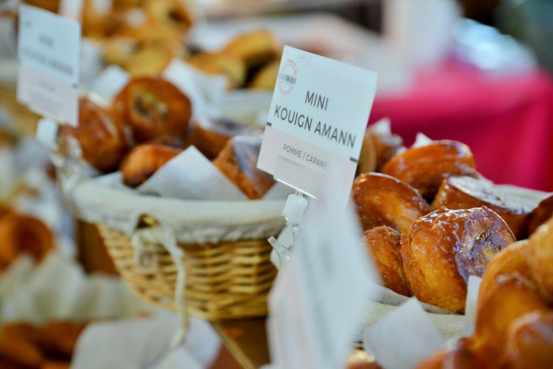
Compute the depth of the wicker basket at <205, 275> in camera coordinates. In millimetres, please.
860 millimeters
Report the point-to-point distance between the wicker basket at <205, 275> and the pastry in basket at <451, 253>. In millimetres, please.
279 millimeters
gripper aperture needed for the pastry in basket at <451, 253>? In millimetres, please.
80 millimeters
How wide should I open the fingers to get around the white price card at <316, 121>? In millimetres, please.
68 millimeters
